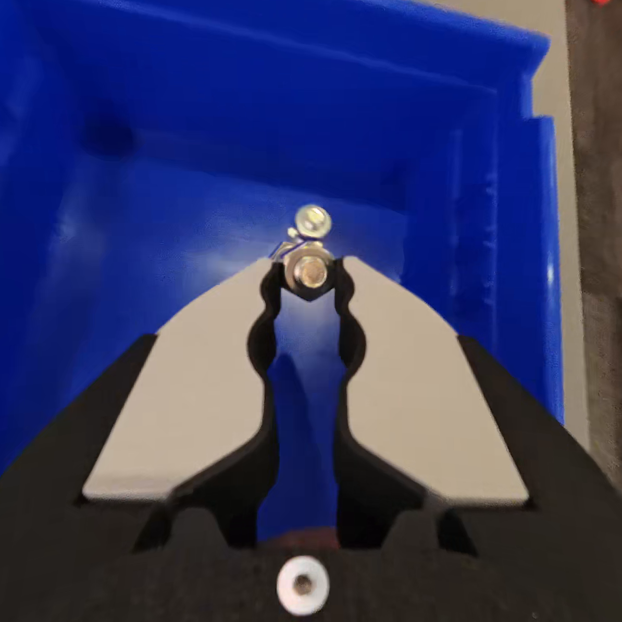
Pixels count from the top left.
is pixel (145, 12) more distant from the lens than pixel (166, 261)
nope

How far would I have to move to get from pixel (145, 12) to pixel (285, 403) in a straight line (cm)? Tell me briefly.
Close to 18.1 centimeters.

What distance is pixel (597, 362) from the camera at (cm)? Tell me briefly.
Estimated at 108.4 centimeters.

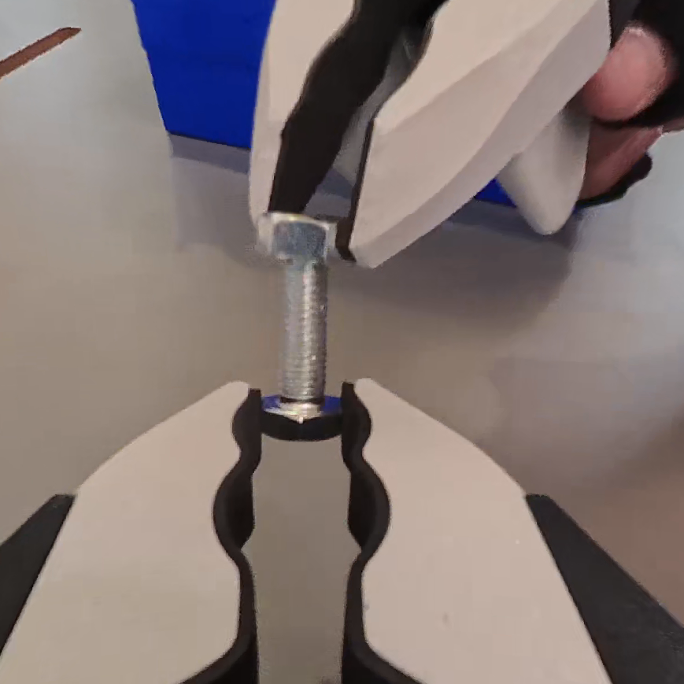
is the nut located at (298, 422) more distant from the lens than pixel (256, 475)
nope

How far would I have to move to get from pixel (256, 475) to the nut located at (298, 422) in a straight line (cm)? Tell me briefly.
Close to 11.9 centimeters.

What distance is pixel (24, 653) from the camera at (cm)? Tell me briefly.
Estimated at 6.4 centimeters.

